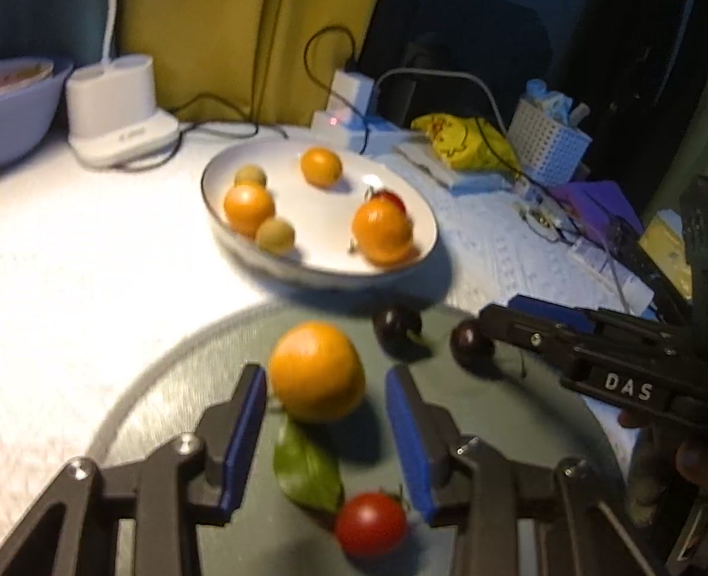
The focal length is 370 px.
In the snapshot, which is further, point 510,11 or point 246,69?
point 510,11

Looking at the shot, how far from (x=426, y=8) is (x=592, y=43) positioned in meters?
0.58

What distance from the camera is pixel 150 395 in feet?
0.48

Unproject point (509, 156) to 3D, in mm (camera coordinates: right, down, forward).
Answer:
(199, -164, 418)

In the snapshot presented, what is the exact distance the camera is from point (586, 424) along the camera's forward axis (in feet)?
0.69

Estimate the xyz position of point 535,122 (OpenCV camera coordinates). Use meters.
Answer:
(0.270, -0.237, 0.452)

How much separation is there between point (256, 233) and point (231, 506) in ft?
0.58

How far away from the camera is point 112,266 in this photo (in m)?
0.19

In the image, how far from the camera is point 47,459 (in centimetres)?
10.3

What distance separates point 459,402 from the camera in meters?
0.20

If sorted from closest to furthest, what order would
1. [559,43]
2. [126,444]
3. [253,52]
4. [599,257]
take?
[126,444] < [253,52] < [599,257] < [559,43]

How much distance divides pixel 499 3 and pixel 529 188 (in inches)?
13.69

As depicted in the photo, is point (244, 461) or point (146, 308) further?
point (146, 308)

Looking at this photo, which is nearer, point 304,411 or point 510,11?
point 304,411

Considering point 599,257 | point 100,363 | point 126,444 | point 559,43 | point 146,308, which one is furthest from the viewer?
point 559,43

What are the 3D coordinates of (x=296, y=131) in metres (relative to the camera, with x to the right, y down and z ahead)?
(-0.066, -0.188, 0.412)

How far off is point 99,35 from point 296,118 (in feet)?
0.83

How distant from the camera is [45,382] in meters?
0.13

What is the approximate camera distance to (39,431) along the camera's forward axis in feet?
0.36

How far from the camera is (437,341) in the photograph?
0.23 metres

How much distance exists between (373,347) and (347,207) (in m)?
0.14

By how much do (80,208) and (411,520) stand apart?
0.29 m

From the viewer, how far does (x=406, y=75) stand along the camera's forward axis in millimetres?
392
